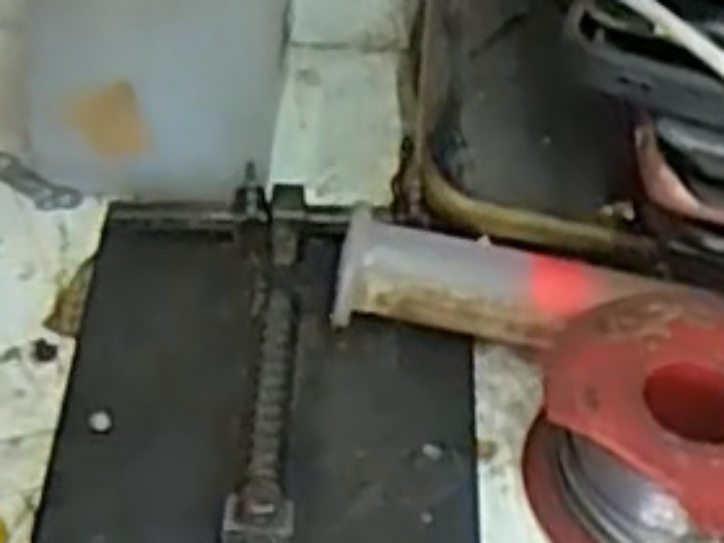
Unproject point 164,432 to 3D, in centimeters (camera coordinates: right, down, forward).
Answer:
(-3.8, 3.1, 28.2)

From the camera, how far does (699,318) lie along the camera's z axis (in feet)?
0.93

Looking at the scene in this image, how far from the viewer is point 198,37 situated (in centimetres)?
28.7

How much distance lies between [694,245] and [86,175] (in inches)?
5.10

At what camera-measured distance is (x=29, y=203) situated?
323 millimetres

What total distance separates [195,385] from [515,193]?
8.0cm

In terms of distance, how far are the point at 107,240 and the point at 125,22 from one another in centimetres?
5.1

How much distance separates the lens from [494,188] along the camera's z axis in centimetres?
31.0

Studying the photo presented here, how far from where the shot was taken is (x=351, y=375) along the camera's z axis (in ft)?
0.97

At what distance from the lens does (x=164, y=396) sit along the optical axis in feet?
0.95

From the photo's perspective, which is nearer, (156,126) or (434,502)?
(434,502)

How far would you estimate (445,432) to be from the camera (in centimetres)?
28.7

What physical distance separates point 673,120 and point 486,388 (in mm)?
65

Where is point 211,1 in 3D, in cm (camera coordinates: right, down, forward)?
(-2.9, -5.3, 28.1)

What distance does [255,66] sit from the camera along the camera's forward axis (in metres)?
0.29

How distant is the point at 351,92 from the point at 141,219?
74 mm

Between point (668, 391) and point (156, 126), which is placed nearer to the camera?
point (668, 391)

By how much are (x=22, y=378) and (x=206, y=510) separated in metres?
0.05

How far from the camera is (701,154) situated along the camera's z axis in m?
0.29

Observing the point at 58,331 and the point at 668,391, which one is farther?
the point at 58,331

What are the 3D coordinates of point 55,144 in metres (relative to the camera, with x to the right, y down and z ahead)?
(-0.067, -0.028, 0.313)
